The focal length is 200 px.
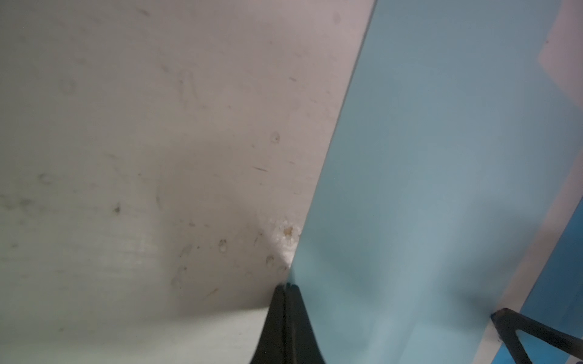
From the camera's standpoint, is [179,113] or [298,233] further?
[298,233]

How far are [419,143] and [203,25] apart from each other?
9.0 cm

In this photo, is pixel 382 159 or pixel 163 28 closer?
pixel 163 28

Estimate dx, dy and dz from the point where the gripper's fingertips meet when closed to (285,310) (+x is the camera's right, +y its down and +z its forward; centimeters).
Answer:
(-0.1, -0.4, -1.8)

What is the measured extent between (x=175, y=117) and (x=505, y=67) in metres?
0.13

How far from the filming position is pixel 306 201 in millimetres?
88

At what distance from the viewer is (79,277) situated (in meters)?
0.07

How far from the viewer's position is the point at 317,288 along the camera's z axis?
9.9 cm

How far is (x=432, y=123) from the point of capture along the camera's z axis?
8.5 cm

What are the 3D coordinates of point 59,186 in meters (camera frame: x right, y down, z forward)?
(-0.068, 0.002, 0.061)

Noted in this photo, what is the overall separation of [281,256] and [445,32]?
107mm

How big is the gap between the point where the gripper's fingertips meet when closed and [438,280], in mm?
81

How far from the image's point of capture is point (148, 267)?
0.247 feet

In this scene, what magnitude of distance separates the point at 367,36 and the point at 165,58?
2.76 inches

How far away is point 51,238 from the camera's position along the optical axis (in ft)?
0.21

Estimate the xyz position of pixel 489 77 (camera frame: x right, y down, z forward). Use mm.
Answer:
(85, -40, 86)

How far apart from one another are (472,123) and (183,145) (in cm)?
11.9

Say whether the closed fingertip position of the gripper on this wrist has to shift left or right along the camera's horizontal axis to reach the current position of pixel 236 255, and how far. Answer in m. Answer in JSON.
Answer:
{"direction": "left", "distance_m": 0.022}

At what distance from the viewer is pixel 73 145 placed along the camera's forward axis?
6.0 centimetres

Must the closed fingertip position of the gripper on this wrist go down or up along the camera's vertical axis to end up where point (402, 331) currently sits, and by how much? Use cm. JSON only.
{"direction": "down", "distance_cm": 2.8}

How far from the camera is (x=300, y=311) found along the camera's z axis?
77 mm

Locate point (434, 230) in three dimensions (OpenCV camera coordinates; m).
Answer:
(0.070, 0.023, 0.098)

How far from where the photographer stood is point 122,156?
0.210 ft

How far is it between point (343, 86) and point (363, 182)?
38mm

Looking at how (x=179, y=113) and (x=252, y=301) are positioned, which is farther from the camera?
(x=252, y=301)
